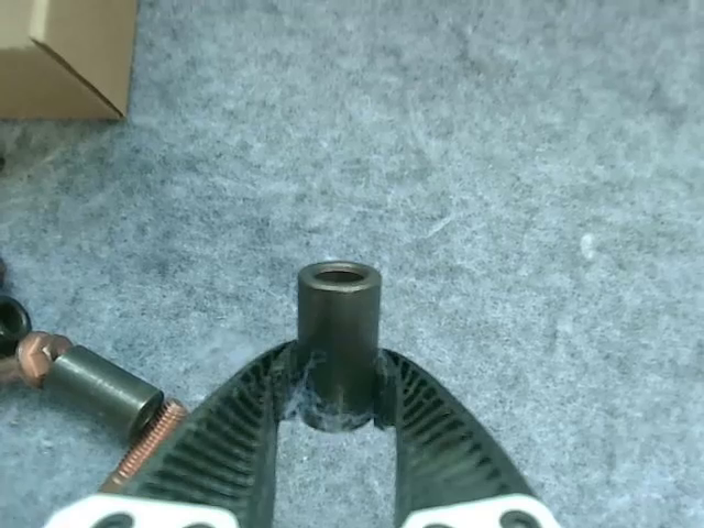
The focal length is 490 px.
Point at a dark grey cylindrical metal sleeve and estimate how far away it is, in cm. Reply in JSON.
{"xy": [125, 402], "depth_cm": 16.0}
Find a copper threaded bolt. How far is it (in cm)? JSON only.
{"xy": [172, 413], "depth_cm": 16.9}
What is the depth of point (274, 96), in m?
0.190
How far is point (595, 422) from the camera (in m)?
0.169
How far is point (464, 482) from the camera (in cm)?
8.2
